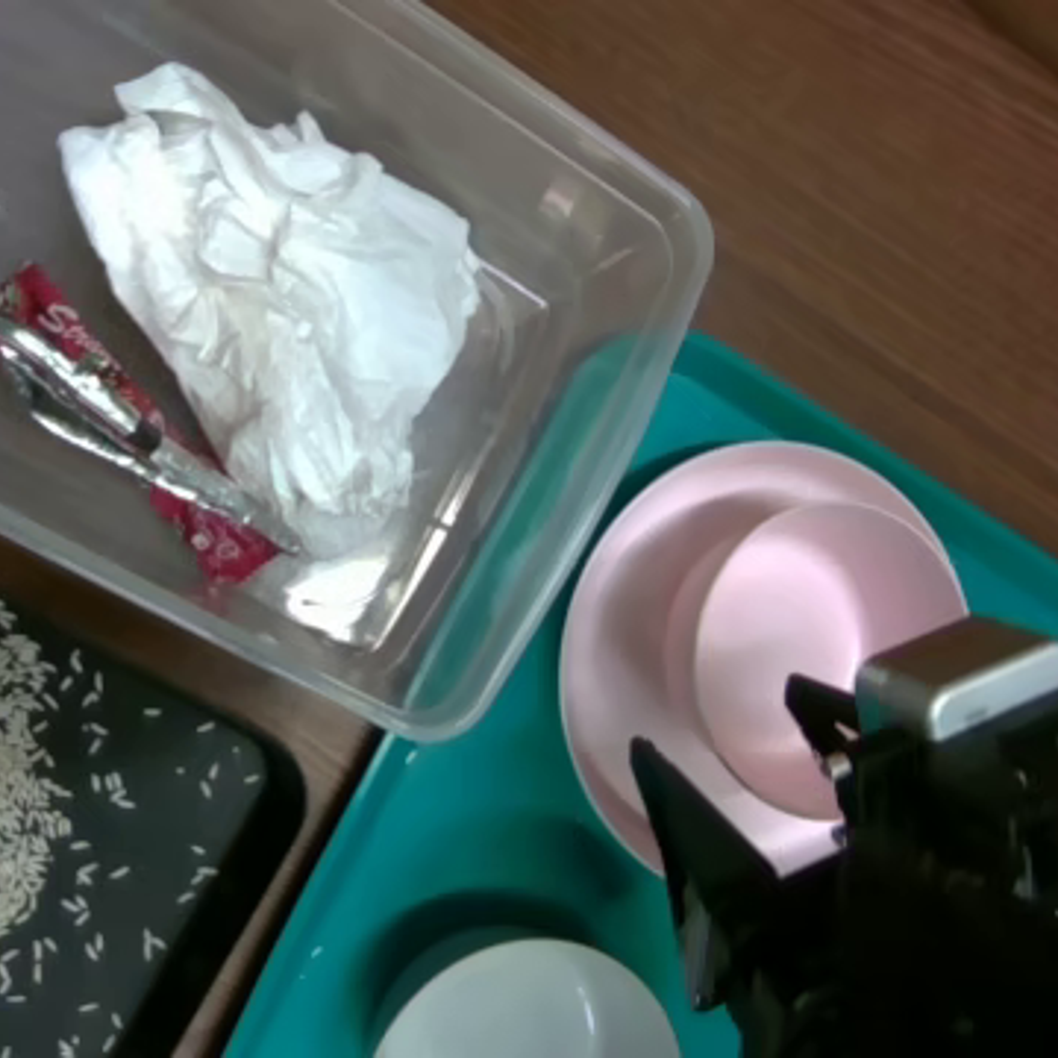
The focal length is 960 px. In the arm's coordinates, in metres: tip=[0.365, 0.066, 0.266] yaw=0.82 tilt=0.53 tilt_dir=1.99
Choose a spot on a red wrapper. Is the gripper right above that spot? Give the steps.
Red wrapper: pixel (230, 548)
Going straight down, the gripper lands at: (246, 668)
Offset right in the image ≈ 0.000 m
Offset up in the image ≈ 0.033 m
Image right, in the arm's axes = (cos(yaw), sin(yaw)) = (cos(0.82), sin(0.82)) = (0.682, 0.731)
Image up, in the arm's axes = (-sin(yaw), cos(yaw)) = (-0.731, 0.682)
Move = offset right · image right + offset up · image up = 0.000 · (0.682, 0.731) + 0.033 · (-0.731, 0.682) = (-0.024, 0.023) m
Goal = tip + move = (0.365, 0.066) + (-0.024, 0.023) = (0.341, 0.089) m
Length of the move = √((-0.024)² + 0.023²) = 0.033 m
Lined up (within 0.02 m)? 0.033 ≥ 0.02, so no
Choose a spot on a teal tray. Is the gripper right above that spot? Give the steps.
Teal tray: pixel (474, 853)
Going straight down, the gripper lands at: (246, 668)
Offset right in the image ≈ 0.097 m
Offset up in the image ≈ -0.087 m
Image right, in the arm's axes = (cos(yaw), sin(yaw)) = (cos(0.82), sin(0.82)) = (0.682, 0.731)
Image up, in the arm's axes = (-sin(yaw), cos(yaw)) = (-0.731, 0.682)
Move = offset right · image right + offset up · image up = 0.097 · (0.682, 0.731) + (-0.087) · (-0.731, 0.682) = (0.130, 0.012) m
Goal = tip + move = (0.365, 0.066) + (0.130, 0.012) = (0.495, 0.078) m
Length of the move = √(0.130² + 0.012²) = 0.131 m
Lined up (within 0.02 m)? 0.131 ≥ 0.02, so no
